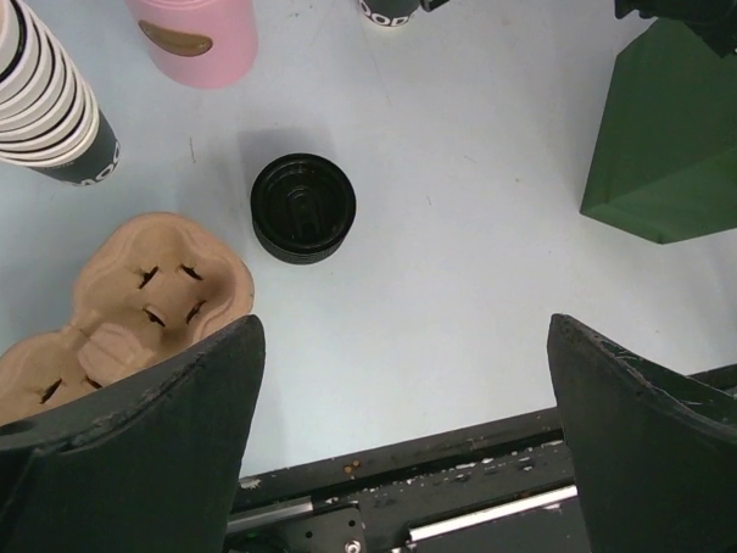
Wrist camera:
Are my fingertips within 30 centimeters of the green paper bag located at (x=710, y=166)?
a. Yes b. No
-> b.
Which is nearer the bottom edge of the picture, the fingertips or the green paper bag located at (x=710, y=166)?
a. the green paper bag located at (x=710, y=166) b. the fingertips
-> b.
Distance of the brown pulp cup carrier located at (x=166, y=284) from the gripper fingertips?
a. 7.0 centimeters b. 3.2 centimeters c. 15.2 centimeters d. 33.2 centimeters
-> d.
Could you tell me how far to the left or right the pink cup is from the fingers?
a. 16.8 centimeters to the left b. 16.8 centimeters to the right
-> a.
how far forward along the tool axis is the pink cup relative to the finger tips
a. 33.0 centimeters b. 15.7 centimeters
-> a.
